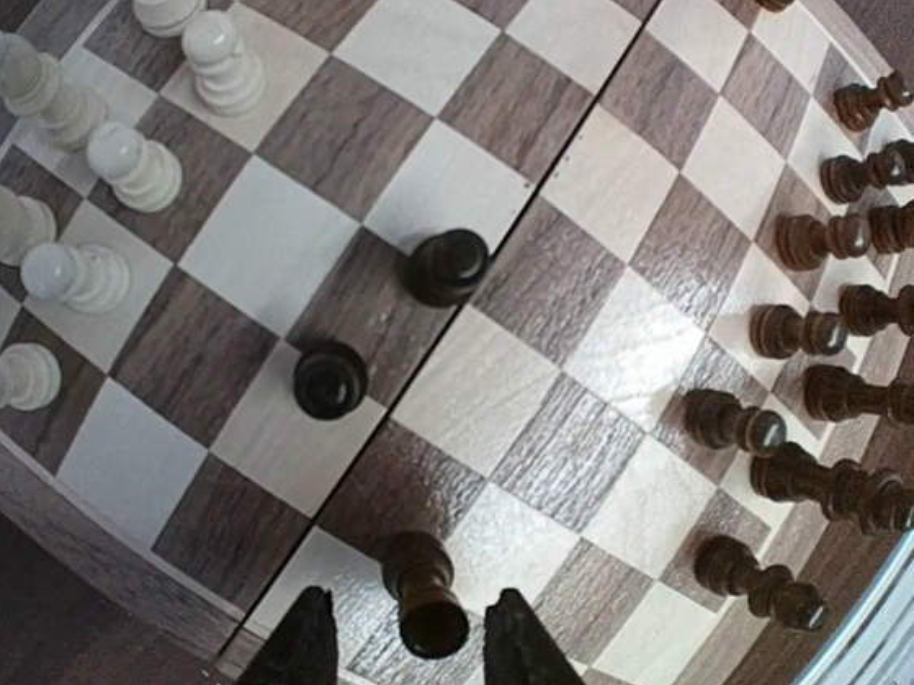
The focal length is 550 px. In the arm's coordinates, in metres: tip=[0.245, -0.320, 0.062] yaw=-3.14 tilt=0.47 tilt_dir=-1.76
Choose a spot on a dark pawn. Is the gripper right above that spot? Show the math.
Dark pawn: at (726, 564)
Going straight down, the gripper lands at: (411, 613)
Offset right in the image ≈ 0.086 m
Offset up in the image ≈ -0.009 m, after correcting for the viewing angle (in raw pixels, the point is above the landing spot)
Image right, in the arm's axes = (cos(yaw), sin(yaw)) = (cos(-3.14), sin(-3.14)) = (-1.000, -0.002)
Image up, in the arm's axes = (-sin(yaw), cos(yaw)) = (0.002, -1.000)
Move = offset right * image right + offset up * image up = 0.086 * (-1.000, -0.002) + (-0.009) * (0.002, -1.000) = (-0.086, 0.009) m
Target = tip + move = (0.245, -0.320) + (-0.086, 0.009) = (0.159, -0.311) m
Distance to move = sqrt((-0.086)^2 + 0.009^2) = 0.086 m
Lined up (within 0.02 m)? 0.086 >= 0.02, so no
